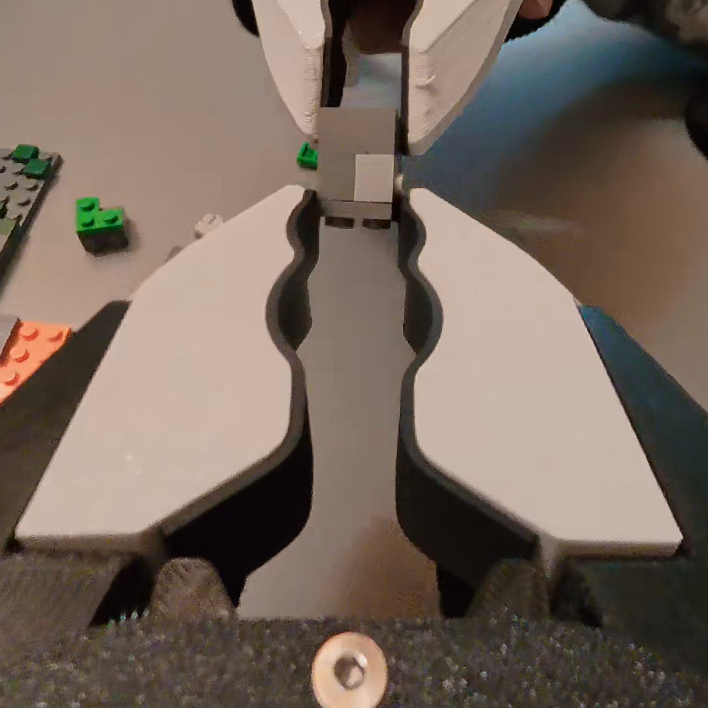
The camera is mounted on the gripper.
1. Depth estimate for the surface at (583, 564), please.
6.6 cm
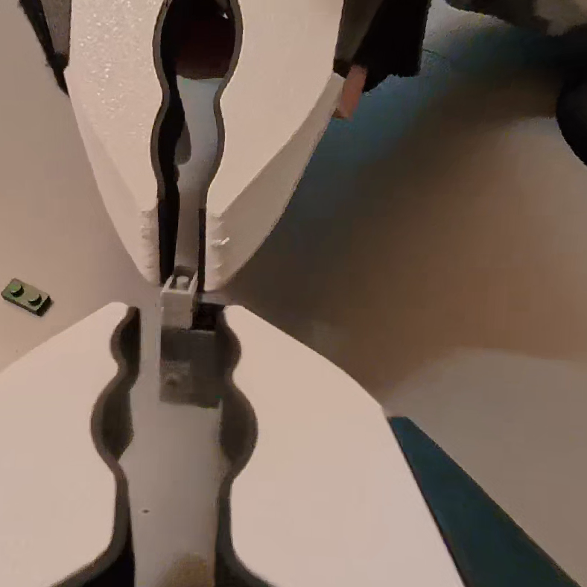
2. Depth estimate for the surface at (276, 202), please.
14.5 cm
